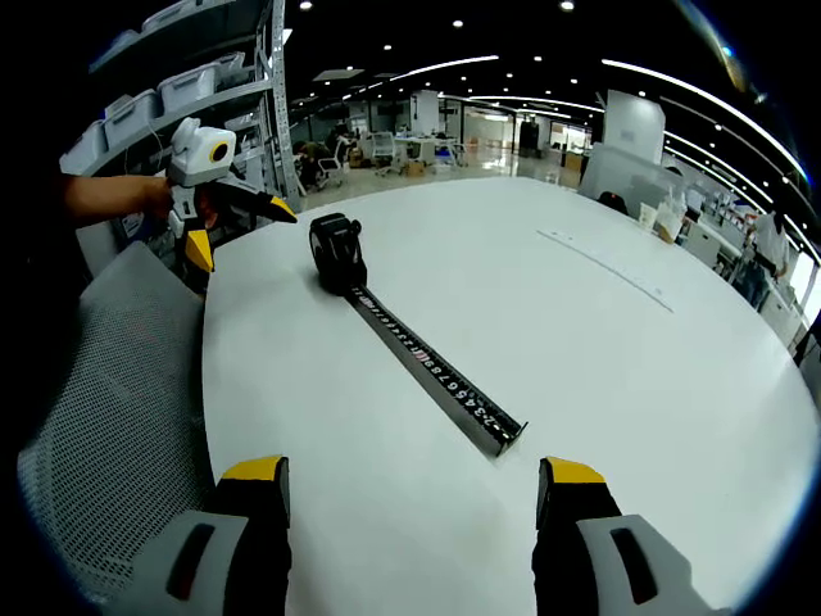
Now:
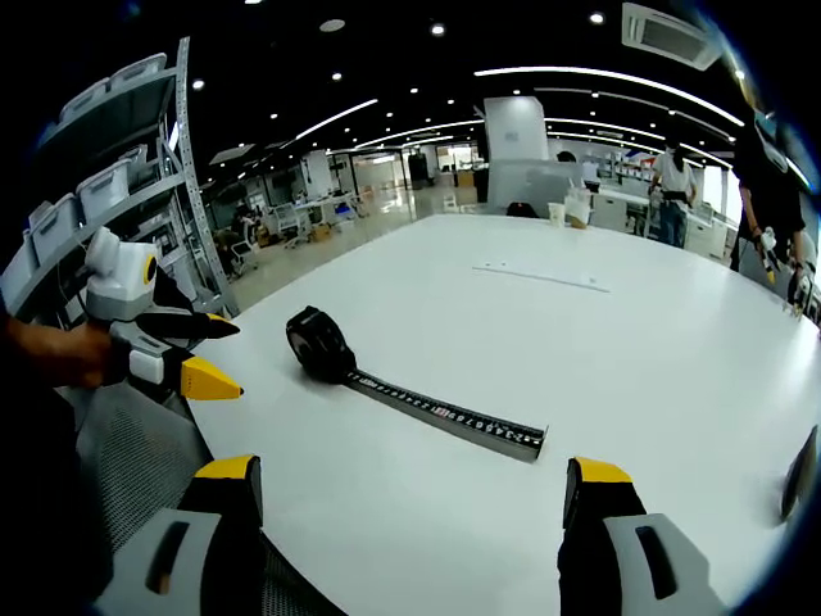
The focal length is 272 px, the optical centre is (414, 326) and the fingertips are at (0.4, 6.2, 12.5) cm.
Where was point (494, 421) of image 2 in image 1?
[471, 389]
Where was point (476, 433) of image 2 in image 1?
[445, 395]
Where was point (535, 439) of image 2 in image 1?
[506, 432]
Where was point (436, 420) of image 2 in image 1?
[412, 362]
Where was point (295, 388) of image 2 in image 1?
[301, 288]
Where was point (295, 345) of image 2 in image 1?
[313, 247]
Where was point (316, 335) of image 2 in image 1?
[329, 237]
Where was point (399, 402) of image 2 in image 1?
[385, 330]
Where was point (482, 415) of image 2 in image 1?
[462, 376]
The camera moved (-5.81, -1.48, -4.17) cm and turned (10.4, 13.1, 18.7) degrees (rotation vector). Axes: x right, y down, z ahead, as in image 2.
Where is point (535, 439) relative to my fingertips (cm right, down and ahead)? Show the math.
In image 1: (506, 432)
Lens distortion: too large to triangulate
Depth by eye ≈ 20.6 cm
Right of the camera ≈ 10.6 cm
Down from the camera ≈ 9.8 cm
Offset = (right, down, depth) - fingertips = (10.6, 9.8, 20.6) - (0.4, 6.2, 12.5) = (10.2, 3.6, 8.1) cm
Is that point where the fingertips would close? no
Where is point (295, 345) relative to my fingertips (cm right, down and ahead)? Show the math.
In image 1: (313, 247)
Lens distortion: small
Corrected for the turn = (313, 247) rotated by (-10.4, -13.1, -18.7) degrees = (224, 342)
Disparity in x = 224 - 295 = -71 px
Pixels from centre = 224 - 414 = -190 px
Depth = (focal length × move right - pixels from centre × move ahead) / disparity = (272 × (-5.81) - (-190) × (-4.17)) / (-71) = (-1580.32 - 792.3) / (-71) = -2372.62 / (-71) = 33.4 cm
Right of the camera ≈ -15.6 cm
Down from the camera ≈ 2.5 cm
Offset = (right, down, depth) - fingertips = (-15.6, 2.5, 33.4) - (0.4, 6.2, 12.5) = (-16.0, -3.7, 20.9) cm
Is that point where the fingertips would close? no
